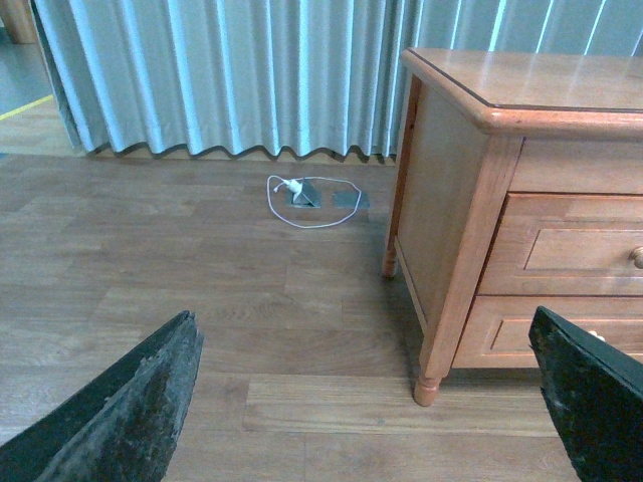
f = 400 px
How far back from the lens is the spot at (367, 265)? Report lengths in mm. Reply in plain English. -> Relative to the camera, the spot at (367, 265) sits at a depth of 1038 millimeters.
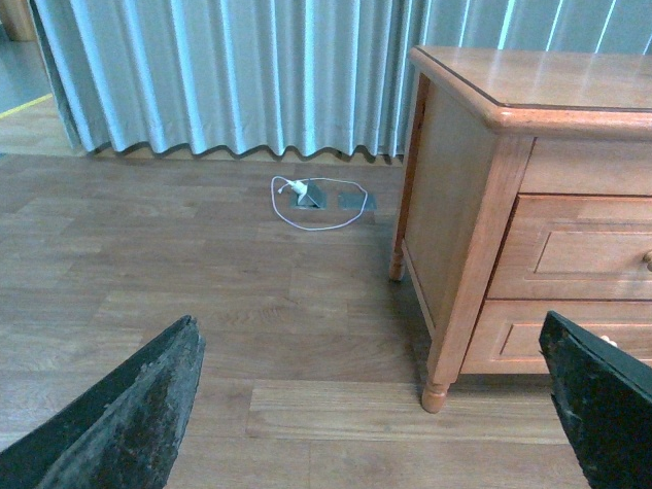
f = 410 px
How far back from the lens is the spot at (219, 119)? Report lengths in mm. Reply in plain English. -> Relative to the camera, the spot at (219, 119) sits at a depth of 1526 millimeters.
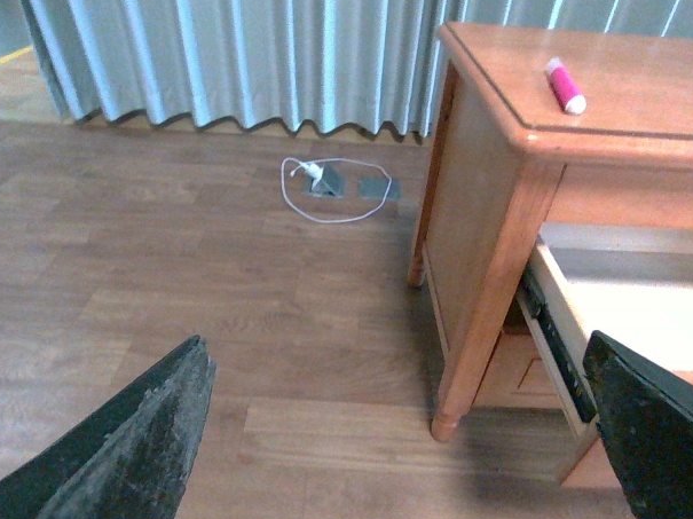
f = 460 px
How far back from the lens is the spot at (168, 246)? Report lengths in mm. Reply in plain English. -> Relative to the camera, the spot at (168, 246) sits at a depth of 1060 millimeters.
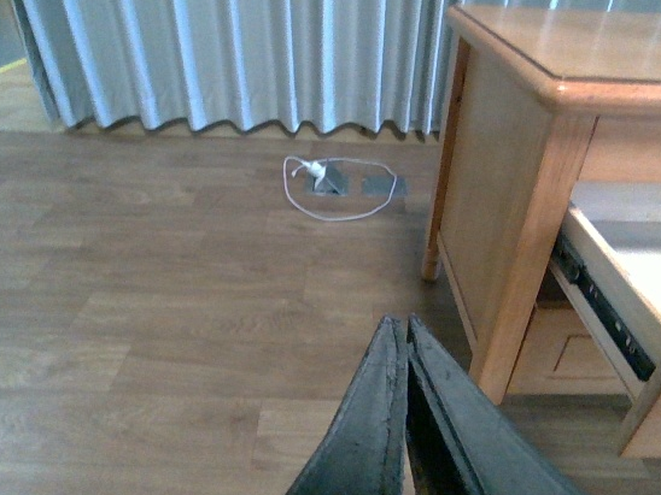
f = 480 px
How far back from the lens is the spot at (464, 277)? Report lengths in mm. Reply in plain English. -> Relative to the camera, the spot at (464, 277) sits at a depth of 711 millimeters.
